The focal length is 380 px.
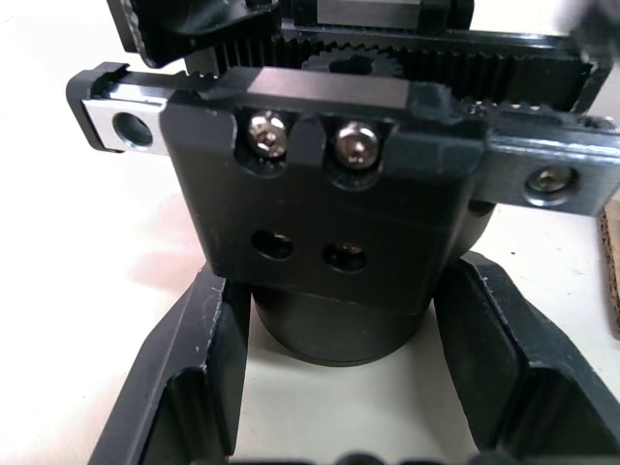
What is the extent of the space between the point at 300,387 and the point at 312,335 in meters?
0.02

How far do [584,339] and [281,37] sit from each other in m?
0.10

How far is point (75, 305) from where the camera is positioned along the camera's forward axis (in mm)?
100

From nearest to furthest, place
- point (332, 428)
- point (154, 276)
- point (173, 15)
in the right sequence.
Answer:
point (173, 15)
point (332, 428)
point (154, 276)

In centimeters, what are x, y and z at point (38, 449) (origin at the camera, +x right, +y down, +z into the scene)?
(-5.7, 4.5, 7.8)

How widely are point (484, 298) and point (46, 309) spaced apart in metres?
0.11

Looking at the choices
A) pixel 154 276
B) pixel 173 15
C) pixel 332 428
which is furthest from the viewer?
pixel 154 276

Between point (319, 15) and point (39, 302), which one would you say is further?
point (39, 302)

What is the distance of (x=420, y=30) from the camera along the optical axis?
0.205 ft

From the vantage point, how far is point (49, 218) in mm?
121

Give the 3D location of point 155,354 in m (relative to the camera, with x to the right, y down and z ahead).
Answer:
(-0.025, 0.019, 0.060)

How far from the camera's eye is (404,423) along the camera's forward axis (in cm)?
8.2

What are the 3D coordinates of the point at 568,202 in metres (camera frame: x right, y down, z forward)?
(0.036, -0.004, 0.054)

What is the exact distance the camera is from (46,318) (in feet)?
0.32

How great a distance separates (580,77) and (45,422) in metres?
0.12

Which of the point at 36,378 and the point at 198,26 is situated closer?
the point at 198,26

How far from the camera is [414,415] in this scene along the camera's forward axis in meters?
0.08

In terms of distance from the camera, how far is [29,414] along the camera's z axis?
8.3 centimetres

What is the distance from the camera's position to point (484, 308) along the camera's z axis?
0.07 metres

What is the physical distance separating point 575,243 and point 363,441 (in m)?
0.09

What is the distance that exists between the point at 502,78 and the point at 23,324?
12.1 centimetres

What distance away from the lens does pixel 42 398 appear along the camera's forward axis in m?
0.09

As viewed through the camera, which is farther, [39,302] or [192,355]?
[39,302]
